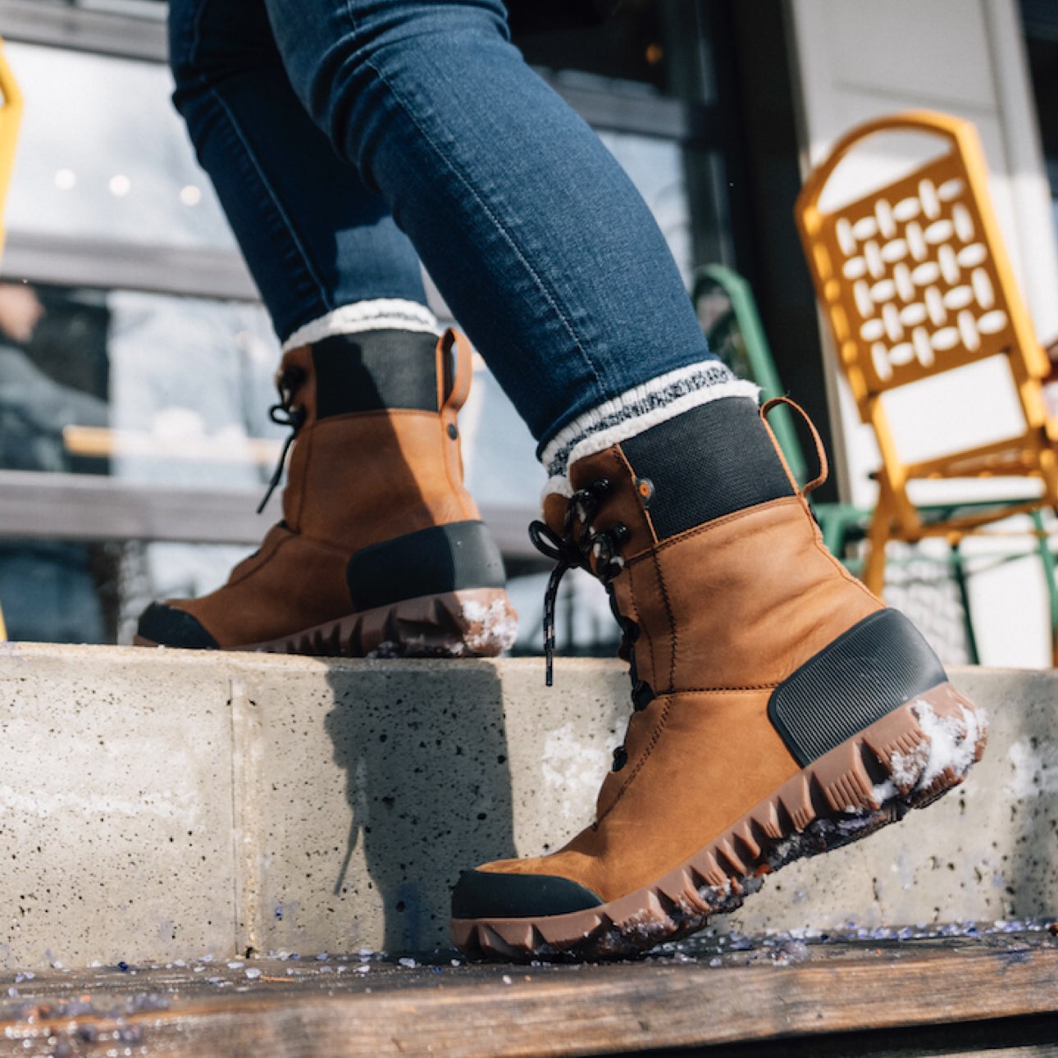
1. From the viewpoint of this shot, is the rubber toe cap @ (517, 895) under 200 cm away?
yes
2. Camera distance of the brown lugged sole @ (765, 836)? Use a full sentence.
The estimated depth of the brown lugged sole @ (765, 836) from the camera is 88.7 cm.
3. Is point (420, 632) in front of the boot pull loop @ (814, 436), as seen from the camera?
no
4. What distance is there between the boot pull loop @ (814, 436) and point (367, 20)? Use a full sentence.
The distance from the boot pull loop @ (814, 436) to point (367, 20) is 32.2 cm.
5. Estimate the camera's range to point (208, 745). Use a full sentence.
The camera depth at point (208, 745) is 101.4 cm.
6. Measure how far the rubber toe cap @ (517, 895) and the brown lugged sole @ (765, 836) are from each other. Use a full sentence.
Measured point to point, the rubber toe cap @ (517, 895) and the brown lugged sole @ (765, 836) are 12.8 cm apart.
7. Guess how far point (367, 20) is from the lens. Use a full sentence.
In camera coordinates, point (367, 20) has a depth of 93.4 cm.
